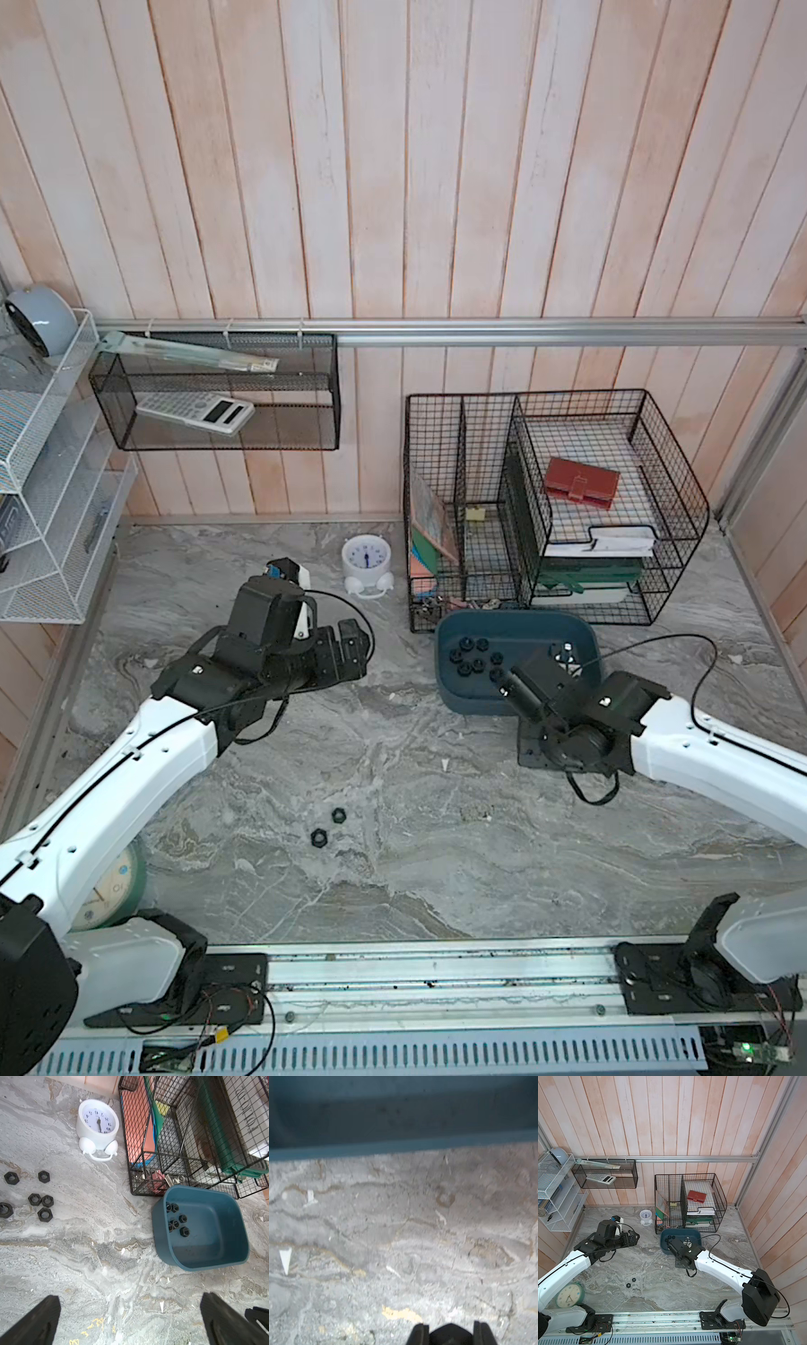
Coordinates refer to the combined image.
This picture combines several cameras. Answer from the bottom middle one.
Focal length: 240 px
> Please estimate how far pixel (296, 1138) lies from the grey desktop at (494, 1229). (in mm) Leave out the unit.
164
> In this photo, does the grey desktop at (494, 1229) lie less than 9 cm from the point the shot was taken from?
No.
